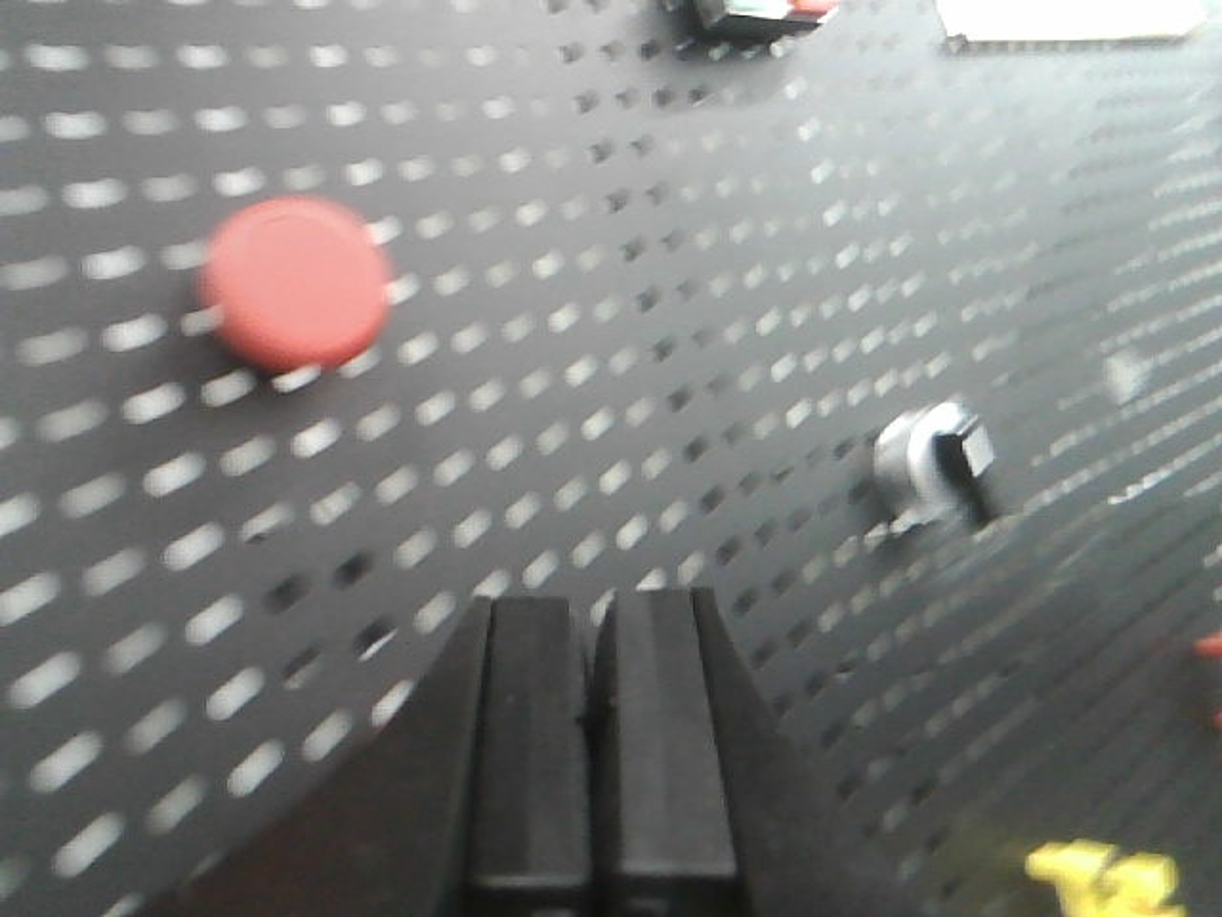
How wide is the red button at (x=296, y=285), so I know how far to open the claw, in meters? 0.040 m, roughly.
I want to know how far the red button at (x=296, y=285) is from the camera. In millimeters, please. Roughly 198 mm from the viewpoint.
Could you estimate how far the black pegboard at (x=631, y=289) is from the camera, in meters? The depth is 0.278 m.
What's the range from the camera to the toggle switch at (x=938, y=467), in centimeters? Depth: 31.1 cm.
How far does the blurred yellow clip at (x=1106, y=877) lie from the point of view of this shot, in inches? The blurred yellow clip at (x=1106, y=877) sits about 11.8 in away.
